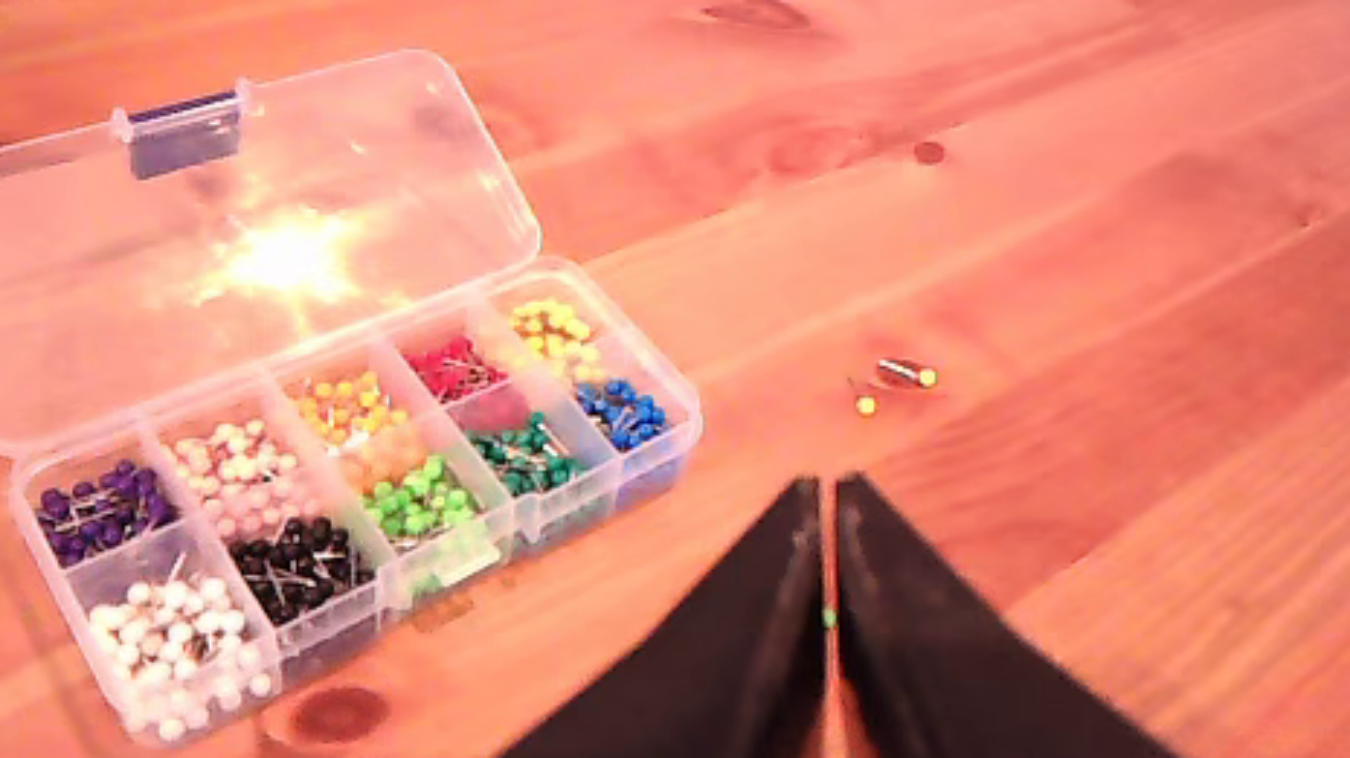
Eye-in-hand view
The width of the box at (135, 286) is 126 millimetres.
